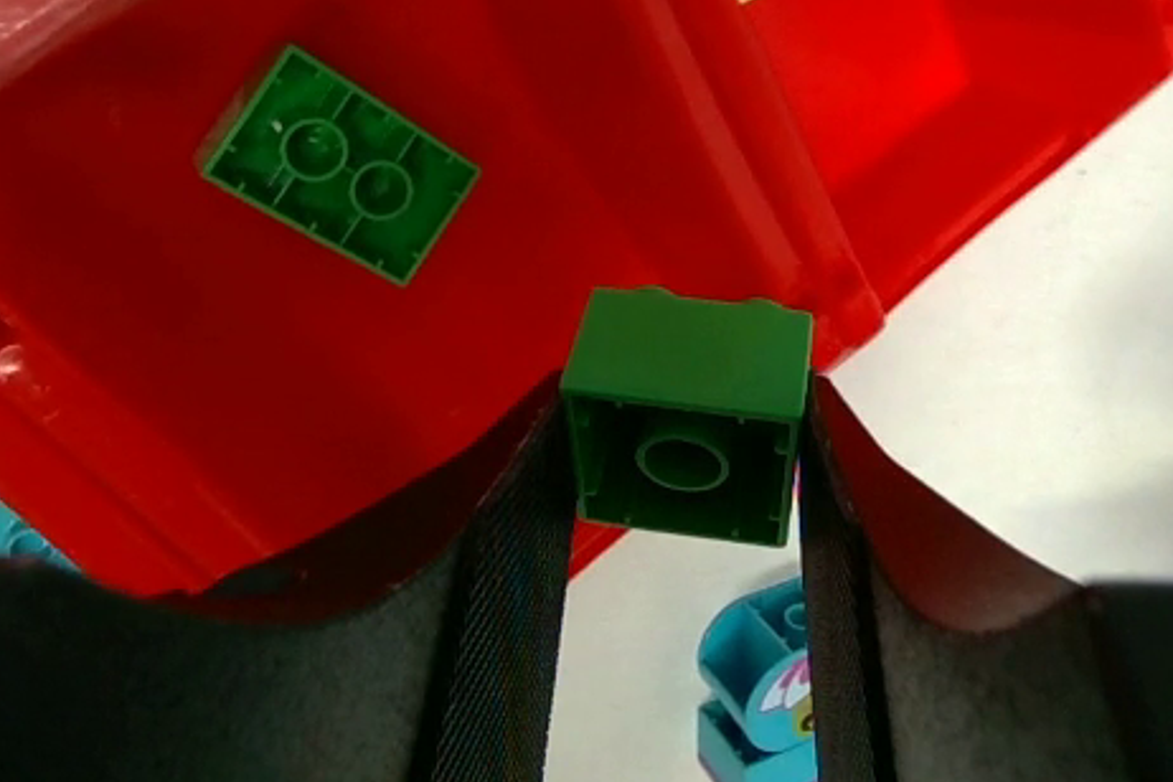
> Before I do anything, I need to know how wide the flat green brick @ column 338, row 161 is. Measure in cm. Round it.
3 cm
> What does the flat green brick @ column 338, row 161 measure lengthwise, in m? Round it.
0.05 m
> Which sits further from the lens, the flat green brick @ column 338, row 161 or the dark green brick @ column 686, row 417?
the flat green brick
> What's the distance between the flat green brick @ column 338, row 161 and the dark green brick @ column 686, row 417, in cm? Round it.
12 cm
